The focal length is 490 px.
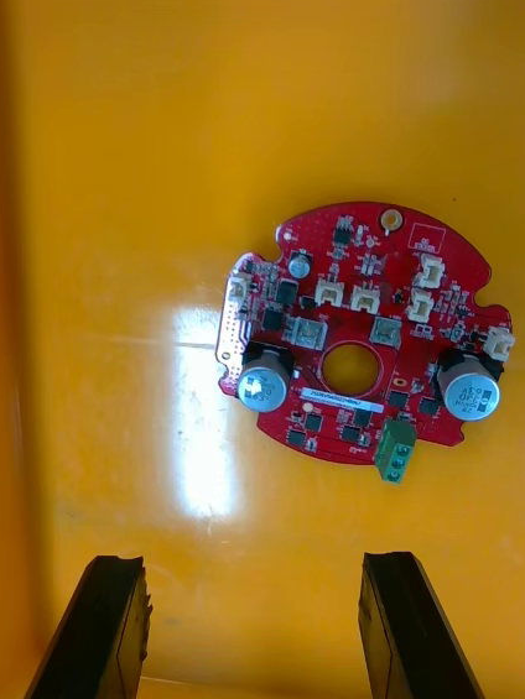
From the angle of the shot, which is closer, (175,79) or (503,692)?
(175,79)

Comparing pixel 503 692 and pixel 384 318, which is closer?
pixel 384 318

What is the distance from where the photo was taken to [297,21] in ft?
0.48

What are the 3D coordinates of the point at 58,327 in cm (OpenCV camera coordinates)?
(-7.6, -0.8, 18.0)

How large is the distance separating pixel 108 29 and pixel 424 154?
0.11m

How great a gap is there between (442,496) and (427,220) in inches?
3.91

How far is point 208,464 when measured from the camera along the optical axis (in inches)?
7.31

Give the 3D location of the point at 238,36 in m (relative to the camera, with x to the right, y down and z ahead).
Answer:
(-0.008, -0.098, 0.149)

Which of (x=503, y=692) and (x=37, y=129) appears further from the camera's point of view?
(x=503, y=692)

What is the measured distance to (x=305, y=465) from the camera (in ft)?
0.59

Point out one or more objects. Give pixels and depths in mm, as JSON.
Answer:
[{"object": "round red circuit board", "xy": [344, 314], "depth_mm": 155}]

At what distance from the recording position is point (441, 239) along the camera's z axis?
0.14 meters

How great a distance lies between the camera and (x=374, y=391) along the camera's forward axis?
0.16 meters

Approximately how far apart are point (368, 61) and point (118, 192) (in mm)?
91

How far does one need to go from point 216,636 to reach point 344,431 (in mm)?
110

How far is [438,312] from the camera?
0.491ft

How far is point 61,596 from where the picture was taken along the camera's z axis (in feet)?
0.69

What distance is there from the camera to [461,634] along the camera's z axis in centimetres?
19.0
